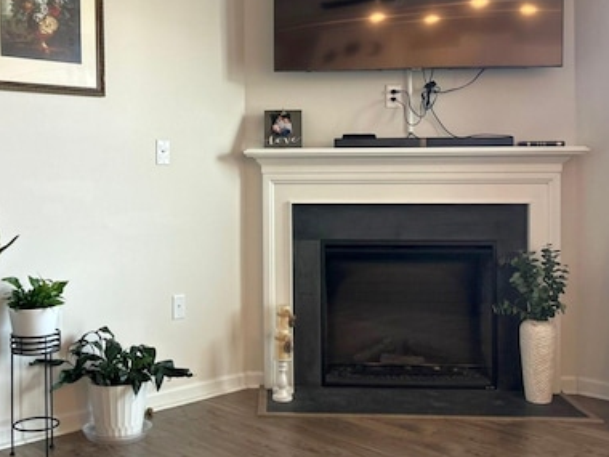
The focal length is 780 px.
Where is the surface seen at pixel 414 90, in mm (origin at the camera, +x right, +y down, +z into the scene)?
(539, -683, 3884)

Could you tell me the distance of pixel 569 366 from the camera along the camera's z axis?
3.99 meters

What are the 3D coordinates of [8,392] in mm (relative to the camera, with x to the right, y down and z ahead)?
(-1171, 649, 3041)

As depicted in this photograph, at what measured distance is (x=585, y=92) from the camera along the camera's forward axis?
12.7 feet

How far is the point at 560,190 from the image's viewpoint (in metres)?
3.87

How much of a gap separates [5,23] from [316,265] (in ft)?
6.03

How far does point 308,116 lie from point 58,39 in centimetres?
132

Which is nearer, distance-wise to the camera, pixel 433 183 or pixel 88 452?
pixel 88 452

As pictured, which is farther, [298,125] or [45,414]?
[298,125]

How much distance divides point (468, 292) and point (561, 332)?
1.54 feet

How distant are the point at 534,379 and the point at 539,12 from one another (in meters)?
1.69

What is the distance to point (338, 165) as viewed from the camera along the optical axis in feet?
12.4

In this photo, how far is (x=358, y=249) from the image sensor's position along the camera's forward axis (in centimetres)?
393

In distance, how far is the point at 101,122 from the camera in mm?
3289

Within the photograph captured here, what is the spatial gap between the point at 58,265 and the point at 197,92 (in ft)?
3.53

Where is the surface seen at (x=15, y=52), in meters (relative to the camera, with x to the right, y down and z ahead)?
(-1.15, -0.70, 2.96)

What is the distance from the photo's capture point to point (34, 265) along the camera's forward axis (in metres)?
3.09

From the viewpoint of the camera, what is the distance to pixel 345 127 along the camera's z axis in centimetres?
389

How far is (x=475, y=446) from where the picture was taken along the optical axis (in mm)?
3142

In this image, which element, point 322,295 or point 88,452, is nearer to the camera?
point 88,452

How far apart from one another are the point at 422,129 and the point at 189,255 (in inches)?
51.4
